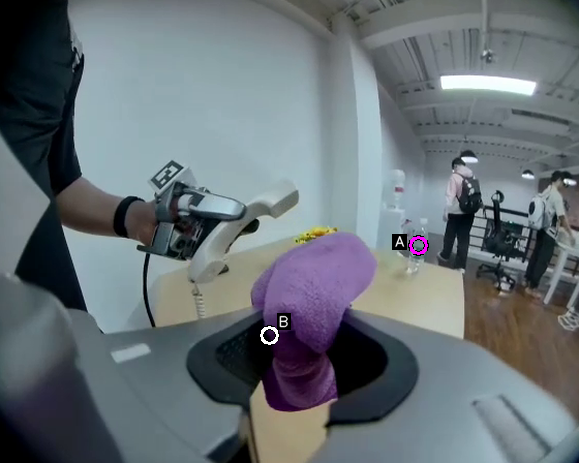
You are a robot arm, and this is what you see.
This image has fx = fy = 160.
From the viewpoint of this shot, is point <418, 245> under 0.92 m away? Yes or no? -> Yes.
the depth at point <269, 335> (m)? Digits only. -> 0.07
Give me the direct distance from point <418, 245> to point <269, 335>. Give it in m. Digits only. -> 0.69
